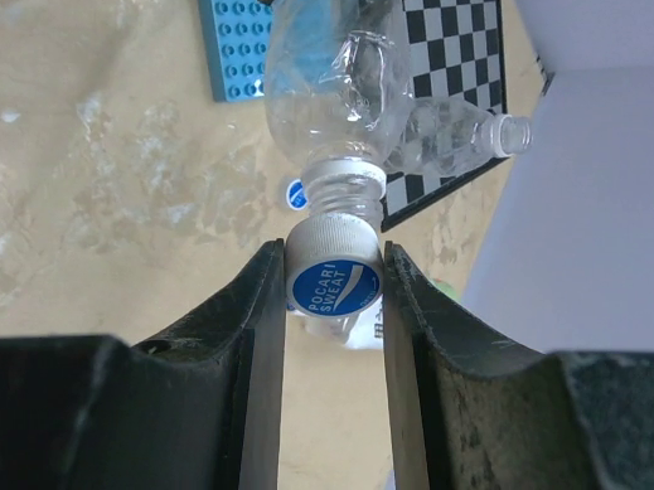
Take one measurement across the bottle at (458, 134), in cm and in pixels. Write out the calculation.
True span: about 5.9 cm
Edge pixels: (458, 98), (458, 175)
Apparent span = 175 - 98 = 77 px
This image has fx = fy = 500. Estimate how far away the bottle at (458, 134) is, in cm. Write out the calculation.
Distance = focal length * true span / apparent span = 500 * 5.9 / 77 = 38.3 cm
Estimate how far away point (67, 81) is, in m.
0.322
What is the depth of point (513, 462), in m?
0.029
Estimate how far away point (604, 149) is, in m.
0.774
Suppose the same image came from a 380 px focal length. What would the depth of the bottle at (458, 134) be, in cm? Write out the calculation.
Distance = focal length * true span / apparent span = 380 * 5.9 / 77 = 29.1 cm
